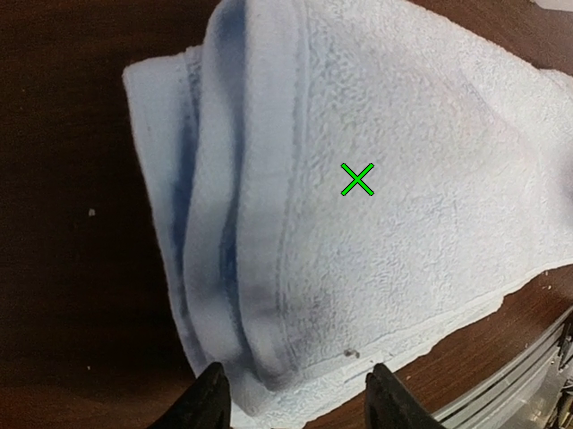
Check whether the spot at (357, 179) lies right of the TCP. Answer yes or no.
Yes.
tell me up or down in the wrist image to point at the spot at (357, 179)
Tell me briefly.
Up, as the camera sees it.
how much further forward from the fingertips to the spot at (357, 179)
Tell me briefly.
Approx. 37 millimeters.
